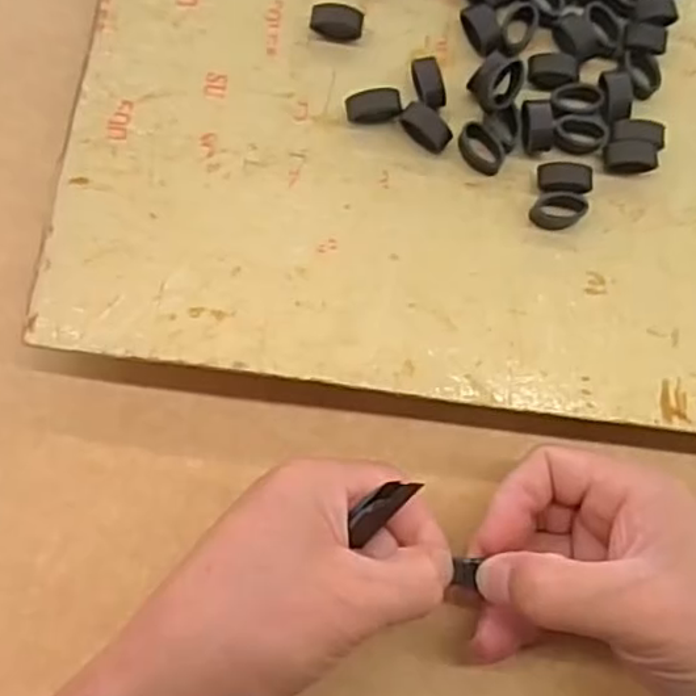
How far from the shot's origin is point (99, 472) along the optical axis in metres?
0.32

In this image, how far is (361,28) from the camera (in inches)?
13.24

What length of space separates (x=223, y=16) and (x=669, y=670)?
29.6 cm

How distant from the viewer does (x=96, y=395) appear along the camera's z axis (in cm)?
32.0

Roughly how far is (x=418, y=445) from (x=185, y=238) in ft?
0.41

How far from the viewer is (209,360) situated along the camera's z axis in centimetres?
29.7

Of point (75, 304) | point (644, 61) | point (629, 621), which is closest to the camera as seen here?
point (629, 621)

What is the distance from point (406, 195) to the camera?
0.33 metres

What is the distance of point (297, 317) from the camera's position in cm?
30.6

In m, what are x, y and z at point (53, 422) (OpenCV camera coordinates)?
(-0.119, 0.030, 0.318)

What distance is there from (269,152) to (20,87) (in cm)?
11.5

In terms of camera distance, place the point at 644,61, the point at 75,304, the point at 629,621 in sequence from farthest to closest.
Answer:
the point at 644,61 > the point at 75,304 > the point at 629,621

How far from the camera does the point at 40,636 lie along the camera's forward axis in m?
0.31

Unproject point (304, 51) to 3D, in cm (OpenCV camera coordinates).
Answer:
(-1.9, -12.5, 33.4)

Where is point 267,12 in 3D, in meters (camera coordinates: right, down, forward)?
(-0.034, -0.143, 0.336)

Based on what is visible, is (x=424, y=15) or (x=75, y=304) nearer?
(x=75, y=304)

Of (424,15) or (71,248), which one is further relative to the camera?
(424,15)

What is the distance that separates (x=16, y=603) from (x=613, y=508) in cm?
22.7

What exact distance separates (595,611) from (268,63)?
244mm

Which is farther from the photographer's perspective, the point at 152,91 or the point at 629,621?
the point at 152,91

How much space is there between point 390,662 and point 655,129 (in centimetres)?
24.0

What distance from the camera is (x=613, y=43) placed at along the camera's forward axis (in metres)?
0.34

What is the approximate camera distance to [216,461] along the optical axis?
12.69 inches
